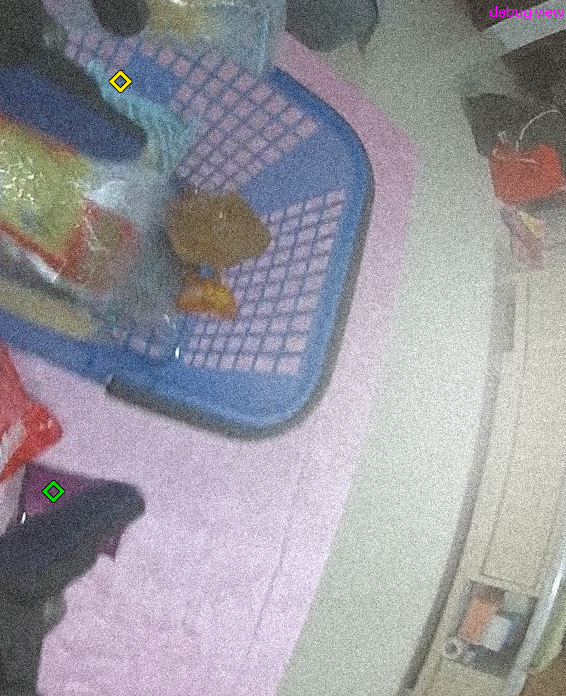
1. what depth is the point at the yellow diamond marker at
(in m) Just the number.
0.199
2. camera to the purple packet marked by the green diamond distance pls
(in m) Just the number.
0.218
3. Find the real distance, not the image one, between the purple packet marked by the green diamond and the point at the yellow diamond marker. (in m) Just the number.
0.252
